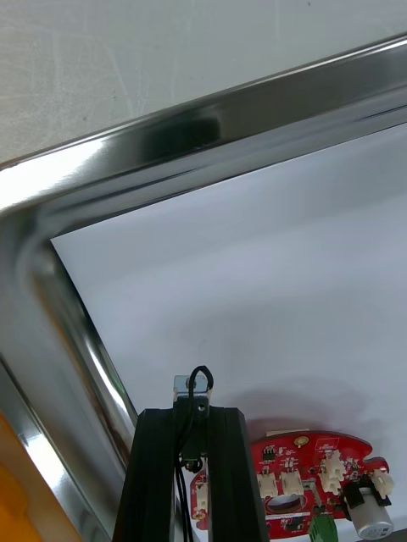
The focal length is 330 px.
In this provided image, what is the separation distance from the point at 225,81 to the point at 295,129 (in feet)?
0.110

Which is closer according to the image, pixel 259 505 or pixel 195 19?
pixel 259 505

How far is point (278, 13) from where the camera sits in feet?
0.332

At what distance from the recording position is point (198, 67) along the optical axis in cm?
10.5

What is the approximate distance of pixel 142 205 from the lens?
11.8 cm

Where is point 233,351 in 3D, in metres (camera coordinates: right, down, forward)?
(0.016, 0.037, 0.138)

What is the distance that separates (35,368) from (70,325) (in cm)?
2.0

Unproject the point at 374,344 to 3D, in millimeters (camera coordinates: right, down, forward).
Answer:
(76, 35, 140)

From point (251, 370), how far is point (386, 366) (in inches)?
2.35

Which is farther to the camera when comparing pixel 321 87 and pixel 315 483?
pixel 315 483

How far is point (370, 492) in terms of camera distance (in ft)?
0.493

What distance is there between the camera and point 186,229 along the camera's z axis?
0.121 metres

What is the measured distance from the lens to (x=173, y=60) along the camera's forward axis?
0.342ft

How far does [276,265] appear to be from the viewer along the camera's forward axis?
0.127m

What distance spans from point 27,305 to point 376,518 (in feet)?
0.551

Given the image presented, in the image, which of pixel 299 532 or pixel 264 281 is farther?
pixel 299 532

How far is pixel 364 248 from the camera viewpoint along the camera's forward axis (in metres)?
0.126

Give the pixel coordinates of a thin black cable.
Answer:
(191, 398)
